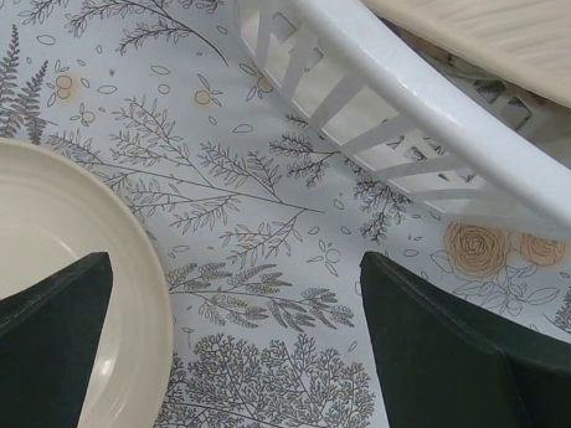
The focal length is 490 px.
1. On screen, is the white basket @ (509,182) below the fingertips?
no
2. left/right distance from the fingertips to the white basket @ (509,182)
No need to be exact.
right 7 cm
